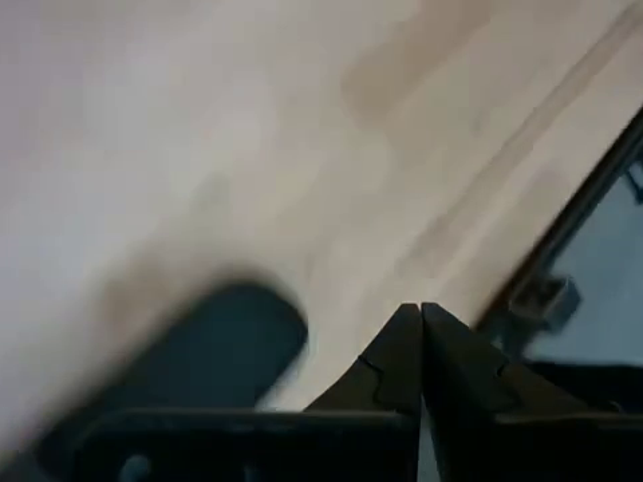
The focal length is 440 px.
As the crow flies, the dark slide near x=188, y=362 to the point at x=263, y=42 is 23.3 cm.
Taking the point at x=472, y=392 as the reference, the point at x=272, y=206 is farther away by 26.9 cm.
In camera coordinates, the point at x=62, y=30 has a depth of 28.7 cm.
Of the dark slide near x=188, y=362 and the point at x=263, y=42, the lower depth value goes to the dark slide near x=188, y=362.
Comparing the point at x=267, y=280 with the point at x=548, y=82, the object at greater depth is the point at x=548, y=82.
The estimated distance from the point at x=472, y=392 to the point at x=62, y=30 is 32.9 cm.
From where the picture was taken, the point at x=275, y=429 is about 3.5 cm away.
